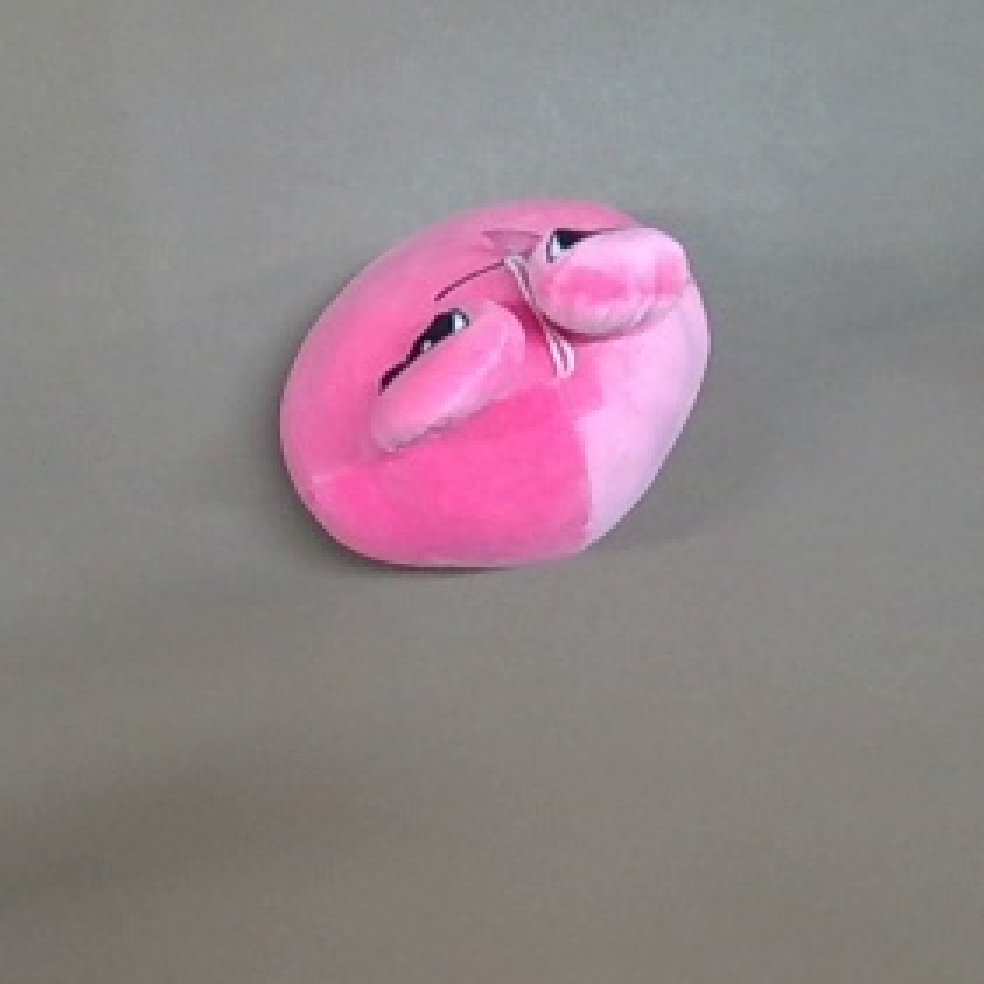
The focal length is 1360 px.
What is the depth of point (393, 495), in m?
0.557
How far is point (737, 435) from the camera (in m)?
0.664
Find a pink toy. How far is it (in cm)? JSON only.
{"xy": [488, 393], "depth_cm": 49.3}
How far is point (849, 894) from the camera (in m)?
0.705
